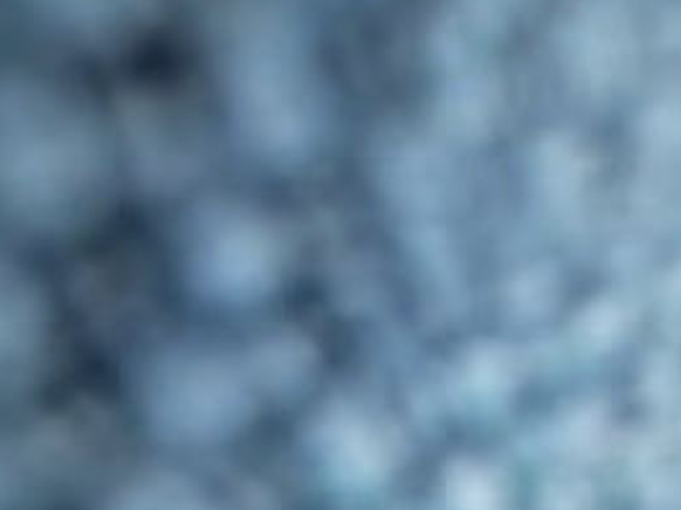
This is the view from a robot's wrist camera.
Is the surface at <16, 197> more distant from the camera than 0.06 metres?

No.

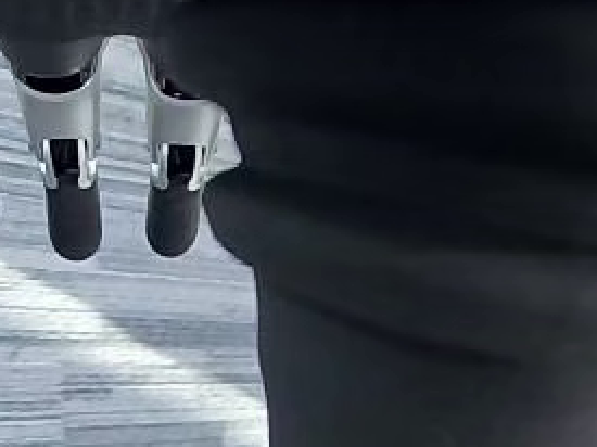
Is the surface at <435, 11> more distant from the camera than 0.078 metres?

No.

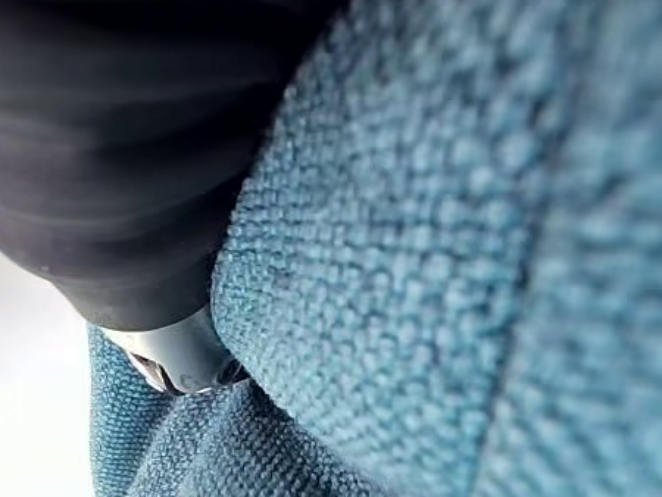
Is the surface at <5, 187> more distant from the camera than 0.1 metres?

No.

